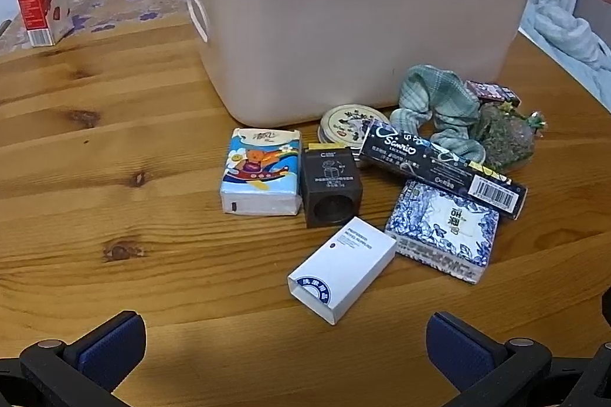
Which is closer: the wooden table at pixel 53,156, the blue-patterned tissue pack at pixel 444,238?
the blue-patterned tissue pack

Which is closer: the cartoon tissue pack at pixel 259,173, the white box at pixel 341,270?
the white box

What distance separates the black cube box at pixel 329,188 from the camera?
around 25.2 cm

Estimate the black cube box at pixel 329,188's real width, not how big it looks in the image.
around 3.6 cm

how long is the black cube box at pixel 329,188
around 5.2 cm

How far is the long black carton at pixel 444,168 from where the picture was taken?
around 25.8 cm

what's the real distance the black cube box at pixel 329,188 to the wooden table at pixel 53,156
around 23.1 cm

